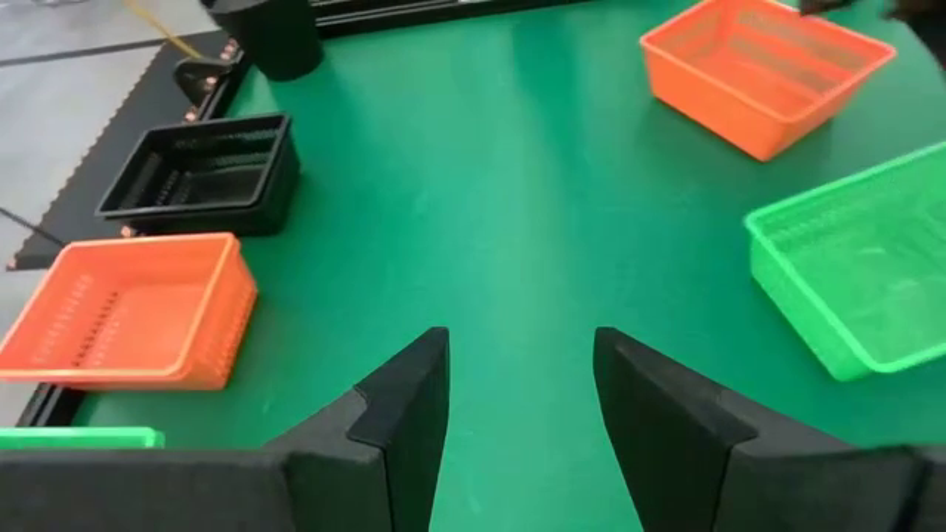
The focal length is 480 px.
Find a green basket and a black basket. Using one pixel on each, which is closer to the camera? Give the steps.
Green basket: pixel (849, 241), depth ≈ 33.9 cm
Black basket: pixel (209, 176), depth ≈ 49.3 cm
Comparison: 33.9 < 49.3
Closer to the camera: green basket
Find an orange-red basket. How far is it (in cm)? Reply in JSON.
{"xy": [129, 324], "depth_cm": 40.4}
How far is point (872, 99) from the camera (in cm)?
40.8
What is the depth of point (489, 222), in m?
0.408
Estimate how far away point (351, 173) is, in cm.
47.3
